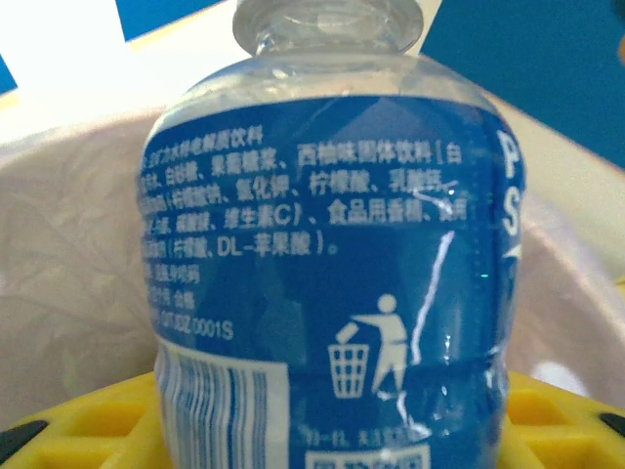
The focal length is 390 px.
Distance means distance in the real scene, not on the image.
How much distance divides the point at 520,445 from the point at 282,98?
0.061m

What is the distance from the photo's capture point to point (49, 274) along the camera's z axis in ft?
0.560

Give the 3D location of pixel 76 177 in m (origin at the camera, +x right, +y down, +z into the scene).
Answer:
(-0.094, -0.022, 0.151)

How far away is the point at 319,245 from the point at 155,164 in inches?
1.25

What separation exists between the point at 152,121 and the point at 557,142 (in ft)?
1.745

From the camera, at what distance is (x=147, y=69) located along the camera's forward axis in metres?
0.486

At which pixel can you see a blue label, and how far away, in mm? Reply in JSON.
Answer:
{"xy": [322, 274], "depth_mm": 50}

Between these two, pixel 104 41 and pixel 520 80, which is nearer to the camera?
pixel 104 41

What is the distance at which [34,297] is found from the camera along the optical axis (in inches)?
6.66

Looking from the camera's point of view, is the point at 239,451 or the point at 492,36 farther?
the point at 492,36

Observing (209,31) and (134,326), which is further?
(209,31)

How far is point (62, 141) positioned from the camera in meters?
0.139

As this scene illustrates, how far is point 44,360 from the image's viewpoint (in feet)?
0.625

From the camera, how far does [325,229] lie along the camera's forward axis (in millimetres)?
50

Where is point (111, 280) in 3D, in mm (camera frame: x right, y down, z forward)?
(-110, 26, 208)

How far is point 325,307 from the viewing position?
0.050m

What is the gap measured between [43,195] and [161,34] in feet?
1.339

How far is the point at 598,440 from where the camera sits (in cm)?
5.6
